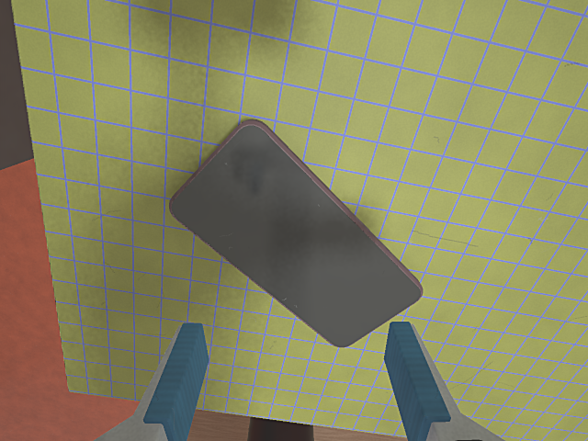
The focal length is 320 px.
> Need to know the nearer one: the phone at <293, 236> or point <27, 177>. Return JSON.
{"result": "phone at <293, 236>"}
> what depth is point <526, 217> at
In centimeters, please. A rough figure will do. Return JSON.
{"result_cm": 19}
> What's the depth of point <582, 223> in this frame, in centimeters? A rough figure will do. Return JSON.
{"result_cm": 19}
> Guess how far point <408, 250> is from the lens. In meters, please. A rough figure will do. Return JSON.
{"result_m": 0.20}
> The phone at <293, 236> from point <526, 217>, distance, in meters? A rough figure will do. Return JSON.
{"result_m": 0.13}
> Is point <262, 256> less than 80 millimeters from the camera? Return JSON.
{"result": false}
